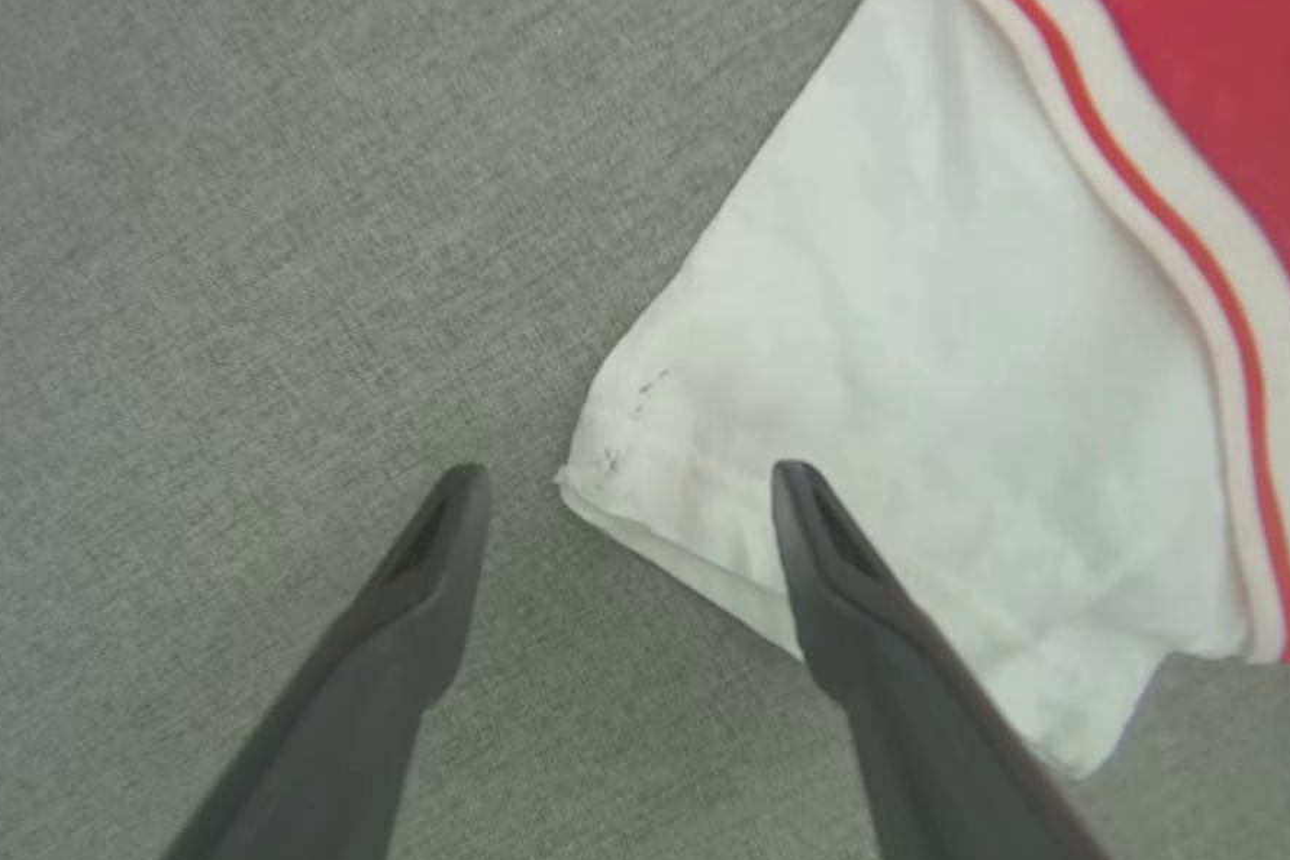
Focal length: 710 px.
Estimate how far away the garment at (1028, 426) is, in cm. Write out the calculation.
True span ≈ 12.1 cm
Endpoints: (721, 210), (1237, 573)
Span in pixels = √((1237 − 721)² + (573 − 210)²) = 631 px
Distance = focal length × true span / span in pixels = 710 × 12.1 / 631 = 13.6 cm
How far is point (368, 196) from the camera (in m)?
0.141
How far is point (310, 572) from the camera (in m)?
0.144
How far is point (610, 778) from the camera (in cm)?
14.5
